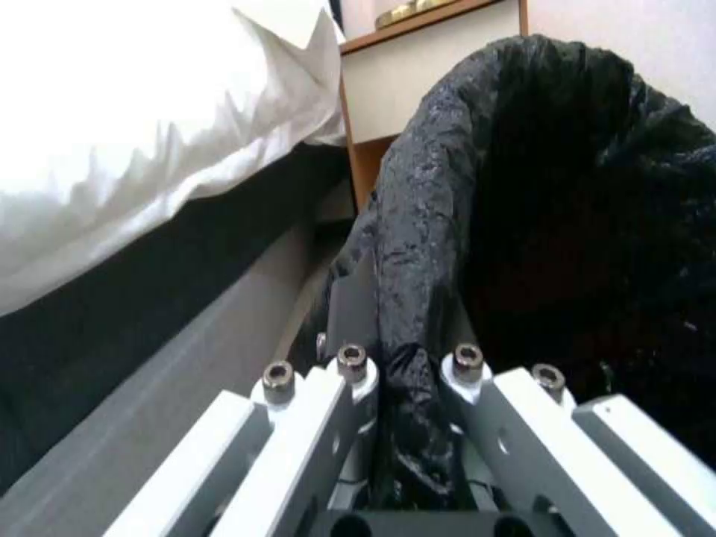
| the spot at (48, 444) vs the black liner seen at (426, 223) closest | The black liner seen at (426, 223). |
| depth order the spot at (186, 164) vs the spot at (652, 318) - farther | The spot at (186, 164). |
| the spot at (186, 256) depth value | 49.3 centimeters. |
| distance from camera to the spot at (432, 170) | 11.5 centimeters. |
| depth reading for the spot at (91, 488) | 34.9 centimeters. |
